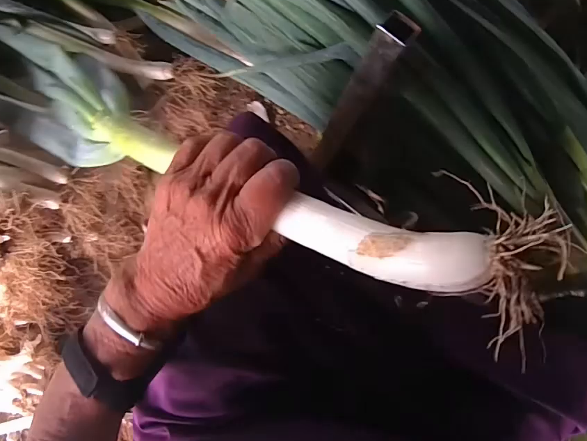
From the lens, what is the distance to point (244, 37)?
0.498m

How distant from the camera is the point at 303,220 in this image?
0.222 m

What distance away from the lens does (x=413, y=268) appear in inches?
7.25

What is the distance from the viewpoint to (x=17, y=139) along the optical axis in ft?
1.848

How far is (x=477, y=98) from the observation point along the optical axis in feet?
1.295

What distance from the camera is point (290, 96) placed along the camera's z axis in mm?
528

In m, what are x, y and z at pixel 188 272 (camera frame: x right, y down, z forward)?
(-0.059, 0.029, 0.237)

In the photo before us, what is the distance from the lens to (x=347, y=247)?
0.202m

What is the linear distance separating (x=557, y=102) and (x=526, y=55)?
71 mm

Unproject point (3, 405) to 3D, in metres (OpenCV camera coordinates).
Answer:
(-0.535, 0.338, 0.599)

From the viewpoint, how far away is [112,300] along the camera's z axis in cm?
25.1

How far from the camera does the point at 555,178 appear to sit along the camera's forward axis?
1.607 ft

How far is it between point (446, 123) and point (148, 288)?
0.306 m

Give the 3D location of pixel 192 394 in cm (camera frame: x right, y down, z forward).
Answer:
(-8.7, 14.9, 34.1)
